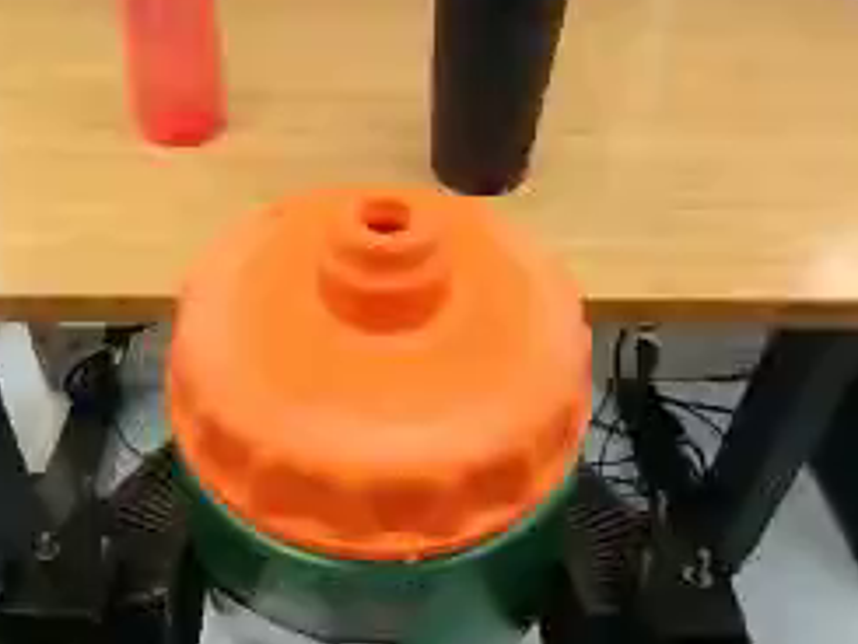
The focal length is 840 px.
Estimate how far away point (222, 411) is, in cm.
12.0
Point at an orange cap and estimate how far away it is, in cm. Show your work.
Location: (383, 351)
Edge pixels: (169, 374), (586, 374)
Apparent size = 586 - 169 = 417 px
Physical size ~ 6.3 cm
Distance = focal length * physical size / apparent size = 840 * 6.3 / 417 = 12.7 cm
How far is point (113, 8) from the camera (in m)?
0.817
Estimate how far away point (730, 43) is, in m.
0.799
